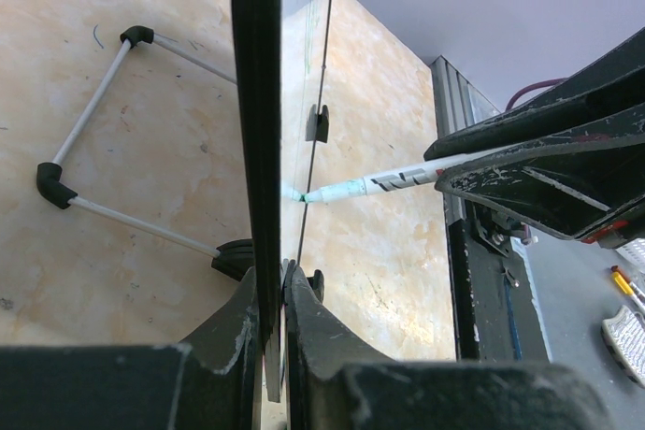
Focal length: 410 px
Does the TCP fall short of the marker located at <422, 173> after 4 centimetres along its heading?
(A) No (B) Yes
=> B
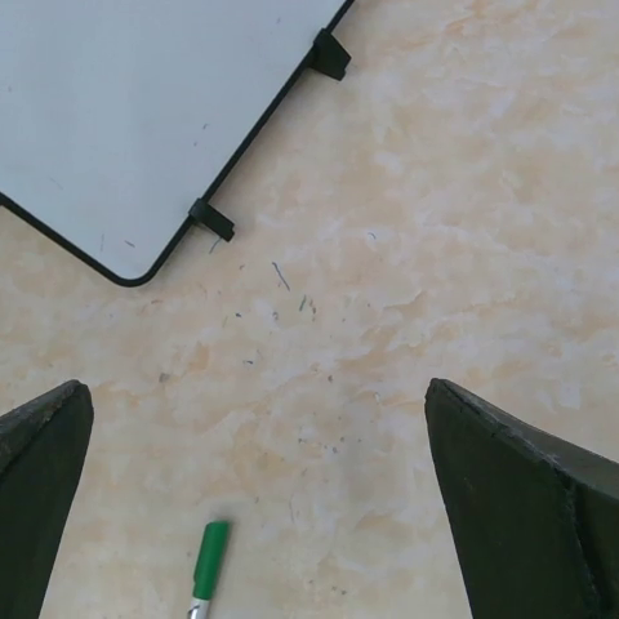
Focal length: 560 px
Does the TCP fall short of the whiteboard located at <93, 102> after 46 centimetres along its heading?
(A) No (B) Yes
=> A
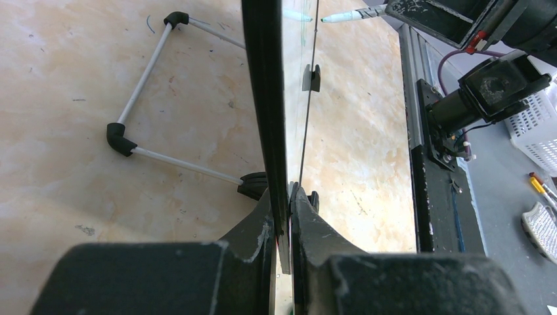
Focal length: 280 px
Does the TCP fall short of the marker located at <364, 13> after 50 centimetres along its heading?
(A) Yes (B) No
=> B
